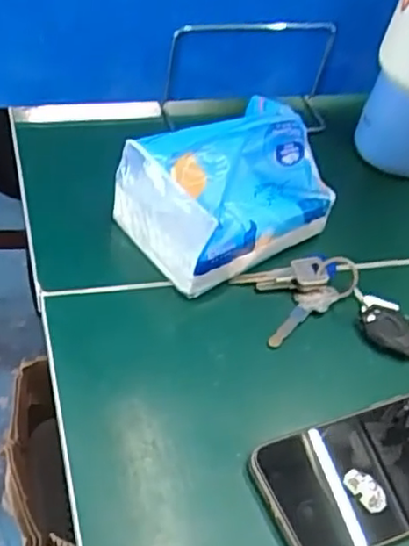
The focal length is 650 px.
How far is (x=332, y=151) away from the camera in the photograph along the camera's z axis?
64.9 cm

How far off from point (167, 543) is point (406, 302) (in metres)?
0.265

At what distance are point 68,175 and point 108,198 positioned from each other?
0.148ft

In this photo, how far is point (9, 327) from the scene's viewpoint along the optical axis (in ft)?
4.432

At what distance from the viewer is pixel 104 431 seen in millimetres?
391

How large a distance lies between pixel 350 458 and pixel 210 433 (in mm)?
86

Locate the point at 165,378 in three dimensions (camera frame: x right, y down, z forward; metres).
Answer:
(-0.026, 0.070, 0.420)

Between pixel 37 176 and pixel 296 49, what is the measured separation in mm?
262

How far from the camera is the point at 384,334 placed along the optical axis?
468 millimetres

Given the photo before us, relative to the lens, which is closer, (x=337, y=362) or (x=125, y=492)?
(x=125, y=492)

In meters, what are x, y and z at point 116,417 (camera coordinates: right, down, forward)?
(-0.055, 0.091, 0.398)

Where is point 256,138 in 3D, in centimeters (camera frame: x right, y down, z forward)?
(3.5, -9.3, 47.4)

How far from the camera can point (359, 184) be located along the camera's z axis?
645 millimetres

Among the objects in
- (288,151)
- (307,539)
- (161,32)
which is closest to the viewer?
(307,539)

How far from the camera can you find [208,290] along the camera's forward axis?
1.563 ft

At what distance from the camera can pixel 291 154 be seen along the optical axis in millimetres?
485

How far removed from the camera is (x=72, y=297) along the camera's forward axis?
45.4 centimetres

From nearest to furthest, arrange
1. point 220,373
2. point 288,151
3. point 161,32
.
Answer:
point 220,373 → point 288,151 → point 161,32

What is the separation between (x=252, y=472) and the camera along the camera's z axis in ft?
1.254

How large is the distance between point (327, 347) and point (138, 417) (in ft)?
0.480

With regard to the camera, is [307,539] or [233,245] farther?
[233,245]

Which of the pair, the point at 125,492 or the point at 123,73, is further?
the point at 123,73

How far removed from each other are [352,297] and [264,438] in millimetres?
143
